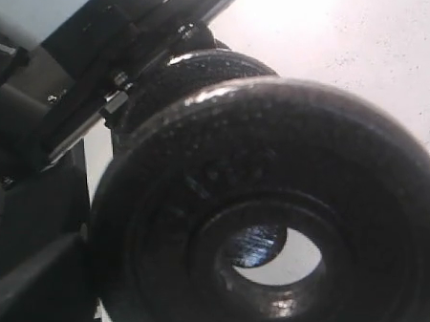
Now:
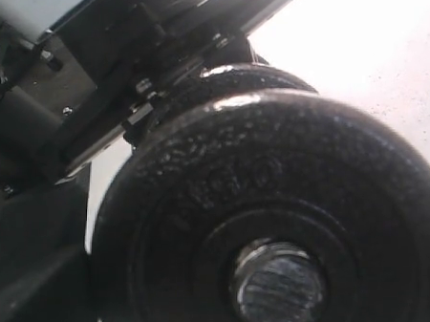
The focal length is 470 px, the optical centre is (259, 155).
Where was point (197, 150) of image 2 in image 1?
moved
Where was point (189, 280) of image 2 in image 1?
moved
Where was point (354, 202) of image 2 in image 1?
moved
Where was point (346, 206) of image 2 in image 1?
moved
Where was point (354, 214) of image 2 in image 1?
moved
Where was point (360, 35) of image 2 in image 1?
out of view
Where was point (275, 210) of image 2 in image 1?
moved
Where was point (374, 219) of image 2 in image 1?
moved
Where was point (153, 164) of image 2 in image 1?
moved
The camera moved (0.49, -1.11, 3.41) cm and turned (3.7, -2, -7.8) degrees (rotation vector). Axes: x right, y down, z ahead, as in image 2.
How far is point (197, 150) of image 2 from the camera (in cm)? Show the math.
In image 1: it moved, so can't triangulate
Estimated depth ~ 9.2 cm
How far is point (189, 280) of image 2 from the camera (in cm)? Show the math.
In image 1: it moved, so can't triangulate
Estimated depth ~ 9.6 cm
